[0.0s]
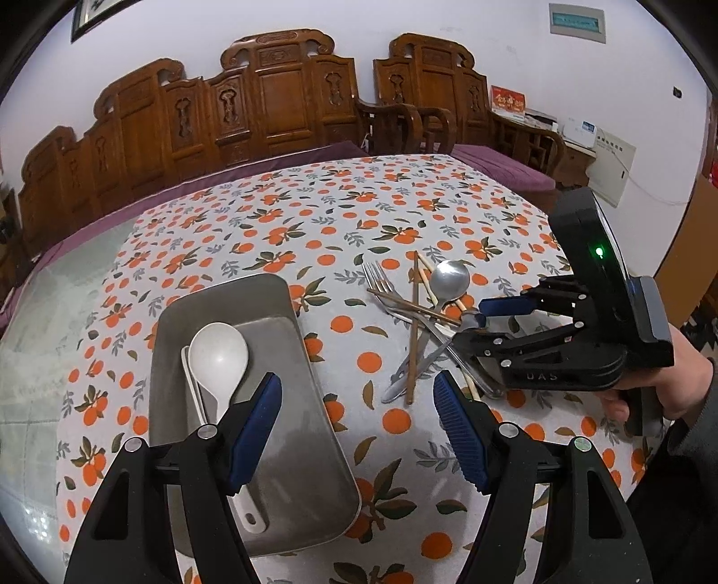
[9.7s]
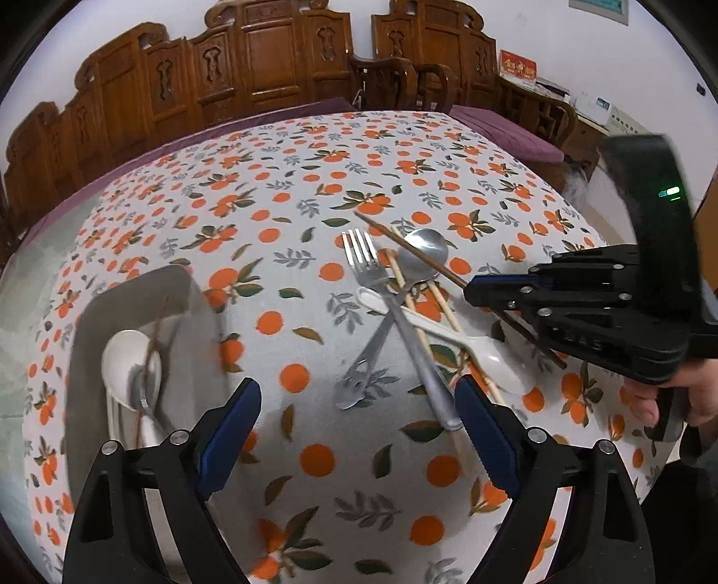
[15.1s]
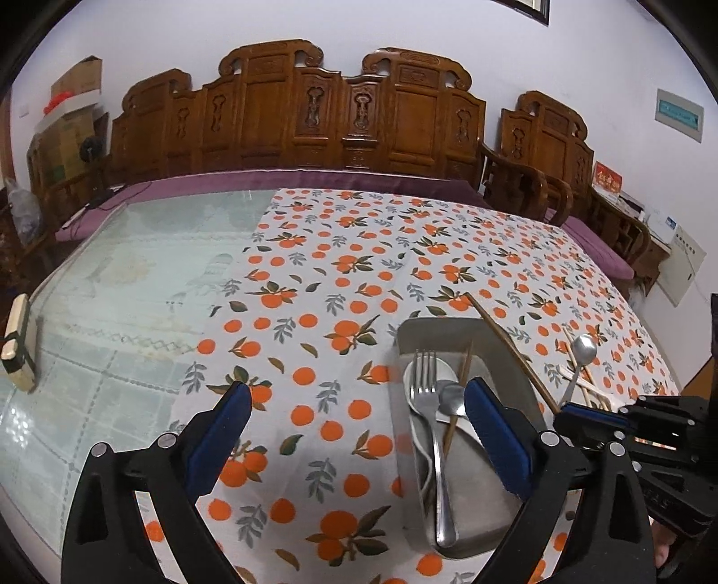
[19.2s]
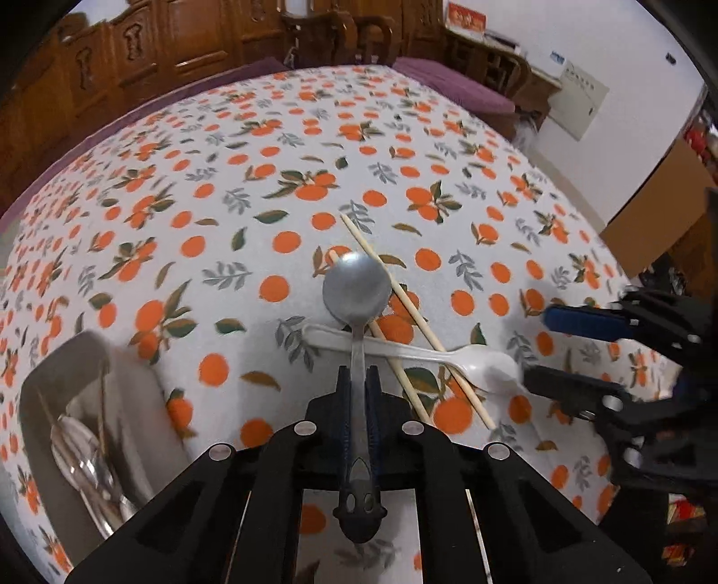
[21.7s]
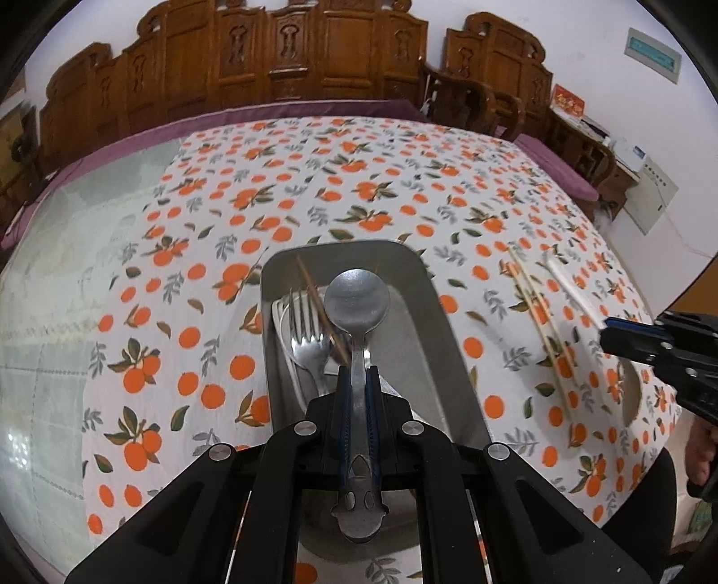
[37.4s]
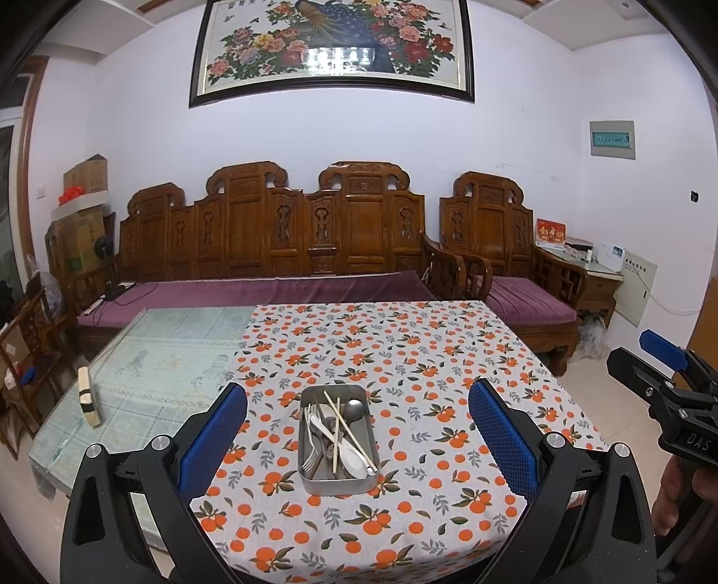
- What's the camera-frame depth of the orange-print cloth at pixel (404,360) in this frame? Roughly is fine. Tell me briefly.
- Close to 68 centimeters.
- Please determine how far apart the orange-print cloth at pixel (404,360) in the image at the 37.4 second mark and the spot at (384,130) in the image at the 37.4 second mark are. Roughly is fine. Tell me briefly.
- Roughly 136 centimeters.
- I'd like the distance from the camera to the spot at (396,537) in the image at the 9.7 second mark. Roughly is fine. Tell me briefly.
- It's 12 centimeters away.
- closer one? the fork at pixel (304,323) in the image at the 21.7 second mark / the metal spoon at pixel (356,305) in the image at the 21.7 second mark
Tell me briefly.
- The metal spoon is nearer the lens.
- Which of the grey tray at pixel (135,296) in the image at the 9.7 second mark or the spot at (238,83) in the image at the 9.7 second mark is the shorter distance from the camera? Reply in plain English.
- Should be the grey tray at pixel (135,296) in the image at the 9.7 second mark.
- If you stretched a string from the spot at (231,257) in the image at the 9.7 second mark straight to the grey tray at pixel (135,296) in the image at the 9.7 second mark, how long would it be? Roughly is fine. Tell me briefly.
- I'd say 10 centimeters.
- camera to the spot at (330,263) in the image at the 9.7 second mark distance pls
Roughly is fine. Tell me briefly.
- It's 24 centimeters away.
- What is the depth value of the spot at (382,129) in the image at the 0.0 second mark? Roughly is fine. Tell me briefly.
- It's roughly 88 centimeters from the lens.
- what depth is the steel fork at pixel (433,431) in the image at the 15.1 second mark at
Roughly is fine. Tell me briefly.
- It's about 21 centimeters away.
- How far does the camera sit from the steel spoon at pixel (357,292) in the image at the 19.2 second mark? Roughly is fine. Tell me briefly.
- 17 centimeters.
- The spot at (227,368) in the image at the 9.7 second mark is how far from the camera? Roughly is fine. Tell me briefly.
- The depth is 18 centimeters.
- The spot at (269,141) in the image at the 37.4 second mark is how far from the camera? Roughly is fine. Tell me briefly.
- Around 136 centimeters.
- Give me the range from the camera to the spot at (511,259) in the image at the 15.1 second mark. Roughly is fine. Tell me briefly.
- Close to 47 centimeters.
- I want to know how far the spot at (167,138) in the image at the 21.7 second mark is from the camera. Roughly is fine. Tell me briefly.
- 69 centimeters.
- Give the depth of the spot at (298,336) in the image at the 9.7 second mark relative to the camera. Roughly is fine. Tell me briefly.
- Roughly 20 centimeters.
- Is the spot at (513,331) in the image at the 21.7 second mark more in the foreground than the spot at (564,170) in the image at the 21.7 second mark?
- Yes.
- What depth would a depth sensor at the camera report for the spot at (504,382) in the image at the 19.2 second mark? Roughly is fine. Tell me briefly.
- Close to 17 centimeters.
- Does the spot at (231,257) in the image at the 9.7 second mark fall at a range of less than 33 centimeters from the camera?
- Yes.
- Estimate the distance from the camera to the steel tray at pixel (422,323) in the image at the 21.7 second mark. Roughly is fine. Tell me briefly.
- It's roughly 22 centimeters from the lens.
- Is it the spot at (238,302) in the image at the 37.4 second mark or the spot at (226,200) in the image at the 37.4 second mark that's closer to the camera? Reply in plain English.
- The spot at (238,302) in the image at the 37.4 second mark, I think.
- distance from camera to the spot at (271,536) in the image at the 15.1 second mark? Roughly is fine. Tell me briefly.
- I'd estimate 15 centimeters.
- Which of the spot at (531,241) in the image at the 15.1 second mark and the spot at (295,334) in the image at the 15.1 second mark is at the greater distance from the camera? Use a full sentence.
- That's the spot at (531,241) in the image at the 15.1 second mark.
